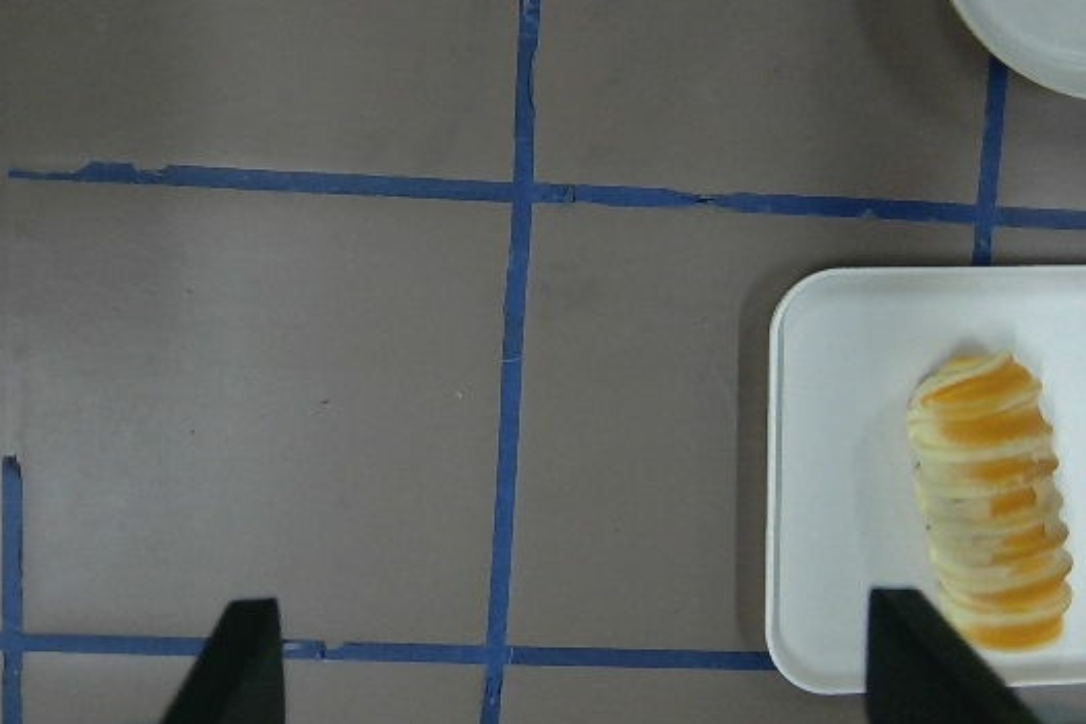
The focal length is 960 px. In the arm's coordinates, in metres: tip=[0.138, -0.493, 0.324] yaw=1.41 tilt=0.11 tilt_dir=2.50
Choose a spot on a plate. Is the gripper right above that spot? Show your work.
Plate: at (857, 334)
Where the gripper would land: (492, 370)
Gap right in the picture ≈ 0.187 m
Gap up in the picture ≈ 0.014 m
Picture right, in the arm's axes = (cos(yaw), sin(yaw)) = (cos(1.41), sin(1.41)) = (0.160, 0.987)
Picture up, in the arm's axes = (-sin(yaw), cos(yaw)) = (-0.987, 0.160)
Move = gap right · picture right + gap up · picture up = 0.187 · (0.160, 0.987) + 0.014 · (-0.987, 0.160) = (0.016, 0.187) m
Goal = tip + move = (0.138, -0.493) + (0.016, 0.187) = (0.154, -0.306) m
Length of the move = √(0.016² + 0.187²) = 0.188 m
Lined up (within 0.02 m)? 0.188 ≥ 0.02, so no
